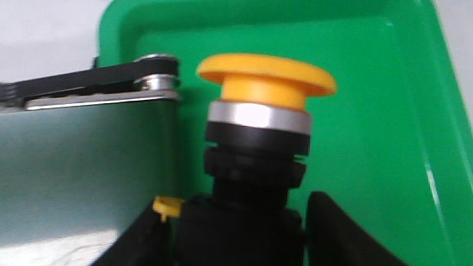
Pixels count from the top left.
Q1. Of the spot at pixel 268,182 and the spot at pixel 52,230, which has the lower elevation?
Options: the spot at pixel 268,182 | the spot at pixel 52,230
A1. the spot at pixel 52,230

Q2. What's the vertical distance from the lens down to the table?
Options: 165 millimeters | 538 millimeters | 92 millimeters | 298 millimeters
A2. 298 millimeters

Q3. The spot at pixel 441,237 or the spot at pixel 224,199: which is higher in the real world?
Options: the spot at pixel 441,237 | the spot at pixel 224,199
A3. the spot at pixel 224,199

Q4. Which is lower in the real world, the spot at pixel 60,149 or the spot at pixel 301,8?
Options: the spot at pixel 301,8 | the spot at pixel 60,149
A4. the spot at pixel 301,8

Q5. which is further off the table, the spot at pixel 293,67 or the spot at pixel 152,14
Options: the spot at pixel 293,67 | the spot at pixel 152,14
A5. the spot at pixel 293,67

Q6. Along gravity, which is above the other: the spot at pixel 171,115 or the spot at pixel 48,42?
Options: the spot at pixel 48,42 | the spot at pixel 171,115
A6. the spot at pixel 171,115

